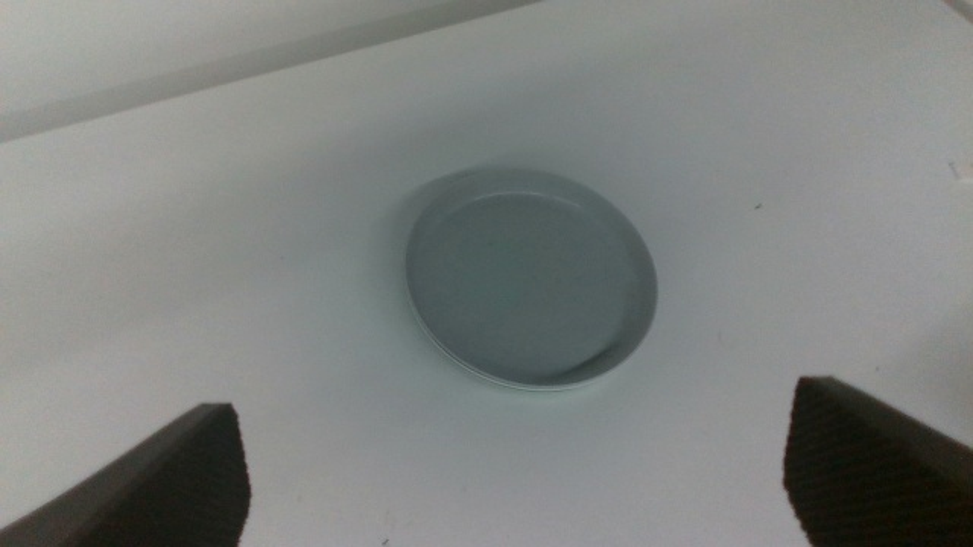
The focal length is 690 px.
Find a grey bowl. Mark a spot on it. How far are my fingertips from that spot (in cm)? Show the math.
Where the fingertips would meet: pixel (515, 442), depth ≈ 11.9 cm
Grey bowl: pixel (532, 271), depth ≈ 52.9 cm
Forward = object depth − fingertip depth = 52.9 − 11.9 = 41.0 cm
Right of the fingertips ≈ 2.6 cm
Down from the fingertips ≈ -3.3 cm
Straight-line distance = √(forward² + right² + down²) = √(41.0² + 2.6² + (-3.3)²) = 41.2 cm
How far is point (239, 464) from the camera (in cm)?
11.7
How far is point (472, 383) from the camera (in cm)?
47.6
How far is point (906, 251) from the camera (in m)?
0.596
